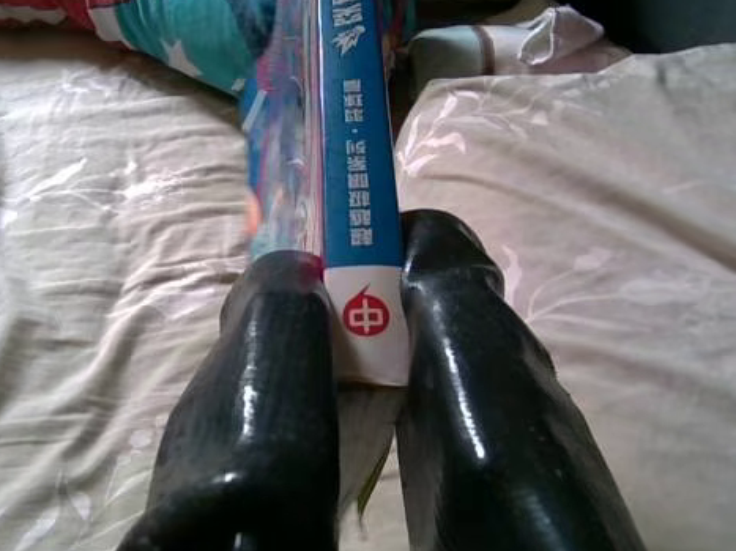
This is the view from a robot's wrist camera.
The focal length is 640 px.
(1) Is the blue book at (341, 109) in excess of 44 mm from the lens? True or false?
Solution: true
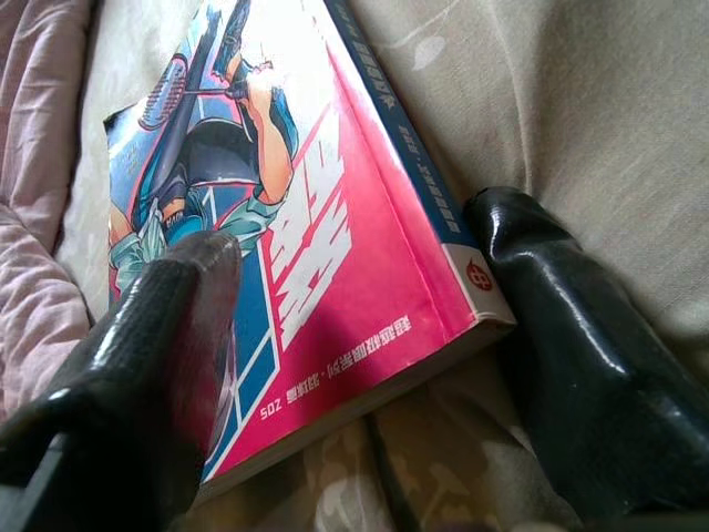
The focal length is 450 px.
(2) Is the comic book at (299, 222) in excess of 60 mm from the lens? True or false?
Solution: true
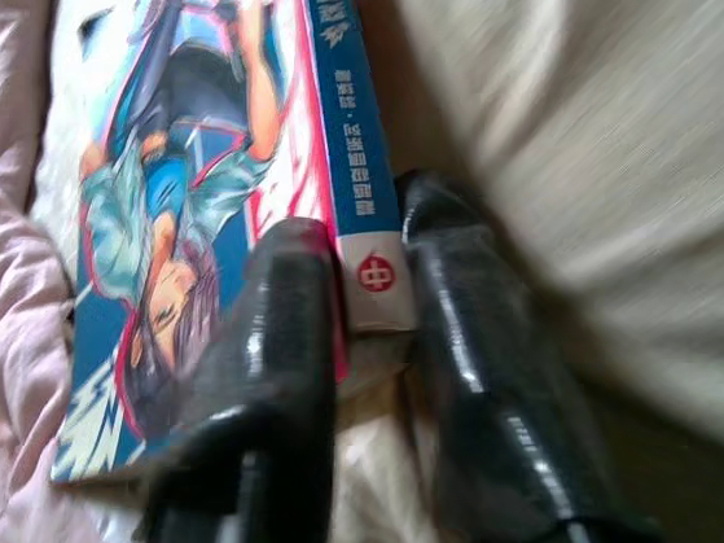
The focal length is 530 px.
(3) Is point (341, 75) in excess of 50 mm from the lens? True or false?
Solution: true
